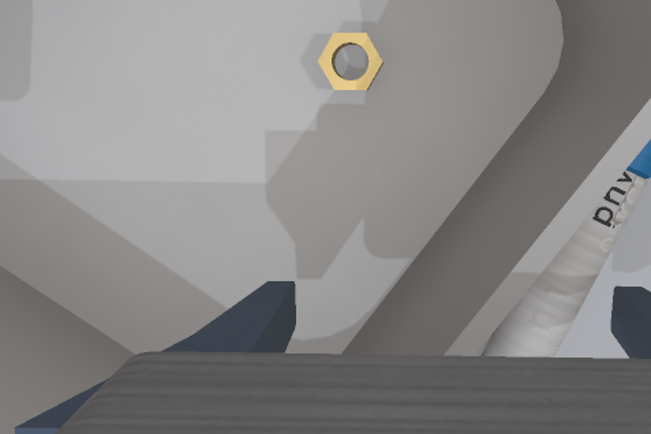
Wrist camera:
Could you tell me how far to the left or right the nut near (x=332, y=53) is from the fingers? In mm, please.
28 mm to the left
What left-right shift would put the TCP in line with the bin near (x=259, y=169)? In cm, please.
4.7 cm to the left
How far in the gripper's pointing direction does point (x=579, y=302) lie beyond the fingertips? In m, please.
0.006 m
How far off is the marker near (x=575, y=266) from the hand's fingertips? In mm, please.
30 mm
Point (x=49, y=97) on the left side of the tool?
yes
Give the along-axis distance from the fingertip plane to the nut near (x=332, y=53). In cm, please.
1.1 cm
